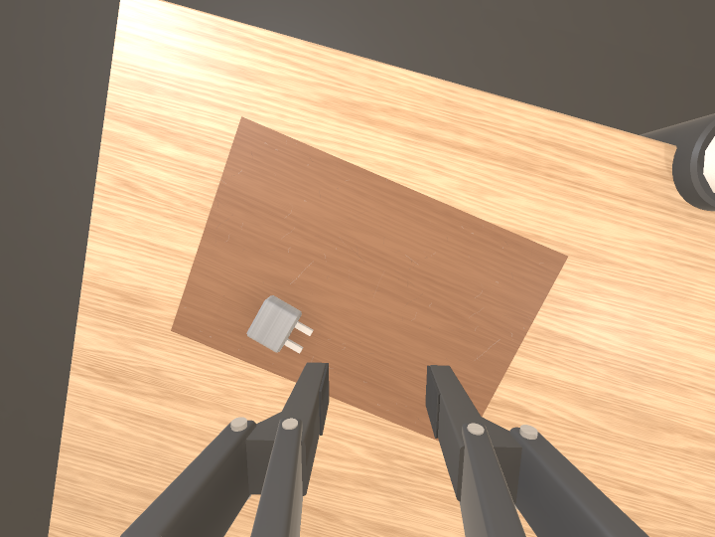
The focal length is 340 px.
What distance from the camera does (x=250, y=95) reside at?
32.3cm

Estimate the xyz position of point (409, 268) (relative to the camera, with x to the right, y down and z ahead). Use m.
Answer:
(0.053, -0.001, 0.342)

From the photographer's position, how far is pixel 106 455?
399 millimetres

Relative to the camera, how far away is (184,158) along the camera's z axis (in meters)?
0.336

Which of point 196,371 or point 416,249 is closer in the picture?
point 416,249

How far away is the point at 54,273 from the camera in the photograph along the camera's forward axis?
1.009 m

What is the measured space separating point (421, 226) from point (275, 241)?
14.8cm

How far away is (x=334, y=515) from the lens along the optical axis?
0.397m

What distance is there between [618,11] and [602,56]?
0.103 meters

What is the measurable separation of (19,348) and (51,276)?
269 mm

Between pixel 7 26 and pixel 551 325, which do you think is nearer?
pixel 551 325

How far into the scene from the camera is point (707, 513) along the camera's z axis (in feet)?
1.223

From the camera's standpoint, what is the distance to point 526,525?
38.6 cm

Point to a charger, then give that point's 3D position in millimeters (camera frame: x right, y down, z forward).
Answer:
(277, 325), at (-79, 56, 334)

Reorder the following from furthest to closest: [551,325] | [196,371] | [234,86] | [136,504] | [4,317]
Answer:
[4,317] → [136,504] → [196,371] → [551,325] → [234,86]

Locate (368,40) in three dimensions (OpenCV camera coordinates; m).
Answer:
(0.029, -0.581, 0.860)

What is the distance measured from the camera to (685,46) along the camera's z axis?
0.827 meters

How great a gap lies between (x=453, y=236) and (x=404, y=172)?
0.259 ft
